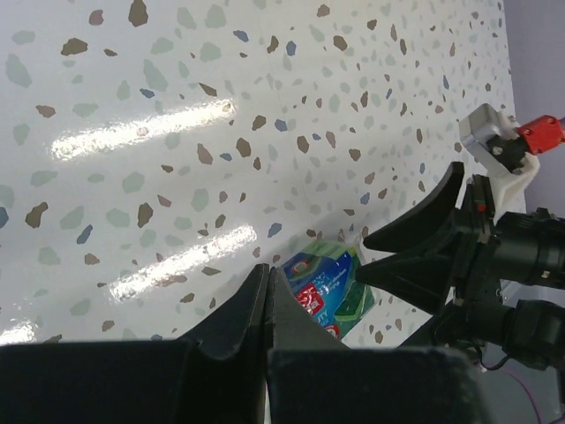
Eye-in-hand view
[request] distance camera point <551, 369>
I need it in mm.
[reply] 766 mm
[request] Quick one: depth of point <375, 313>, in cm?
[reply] 45.0 cm
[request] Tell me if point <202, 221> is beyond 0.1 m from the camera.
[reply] yes
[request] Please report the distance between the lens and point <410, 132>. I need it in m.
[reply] 0.467 m
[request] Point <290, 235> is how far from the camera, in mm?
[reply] 368 mm
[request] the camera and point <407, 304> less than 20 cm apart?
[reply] no
